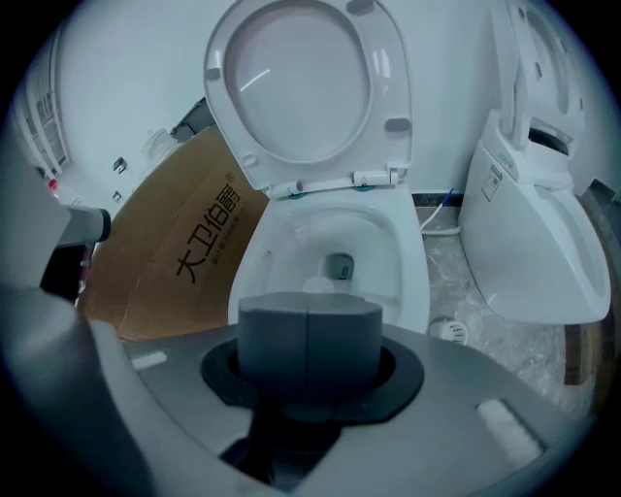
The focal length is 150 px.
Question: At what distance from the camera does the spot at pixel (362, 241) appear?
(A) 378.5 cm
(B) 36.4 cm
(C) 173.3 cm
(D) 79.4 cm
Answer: B

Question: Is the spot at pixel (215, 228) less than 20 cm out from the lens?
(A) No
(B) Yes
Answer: A

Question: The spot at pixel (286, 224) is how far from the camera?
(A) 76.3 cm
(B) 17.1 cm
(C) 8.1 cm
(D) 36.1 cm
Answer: D

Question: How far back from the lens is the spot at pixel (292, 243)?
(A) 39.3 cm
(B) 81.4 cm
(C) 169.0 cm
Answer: A

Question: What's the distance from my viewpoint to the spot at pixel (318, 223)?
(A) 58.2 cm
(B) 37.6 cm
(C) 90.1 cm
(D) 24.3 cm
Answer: B

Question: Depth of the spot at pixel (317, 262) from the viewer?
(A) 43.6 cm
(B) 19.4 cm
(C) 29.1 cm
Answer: A

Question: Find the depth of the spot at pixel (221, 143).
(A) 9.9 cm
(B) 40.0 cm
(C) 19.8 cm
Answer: B

